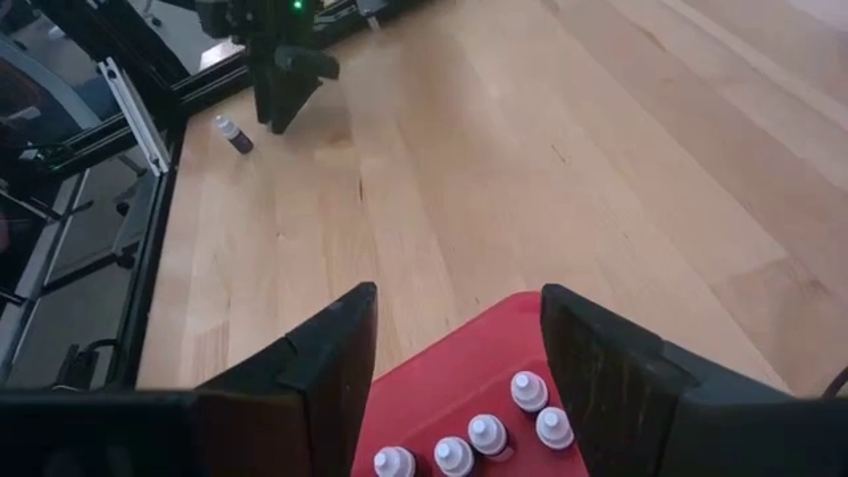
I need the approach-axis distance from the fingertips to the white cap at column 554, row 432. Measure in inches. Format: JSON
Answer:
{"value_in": 2.3}
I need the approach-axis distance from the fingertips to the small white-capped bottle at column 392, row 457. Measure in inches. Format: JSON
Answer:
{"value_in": 2.5}
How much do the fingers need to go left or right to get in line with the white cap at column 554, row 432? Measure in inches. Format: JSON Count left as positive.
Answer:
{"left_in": -2.0}
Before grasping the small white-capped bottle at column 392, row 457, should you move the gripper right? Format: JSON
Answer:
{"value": false}
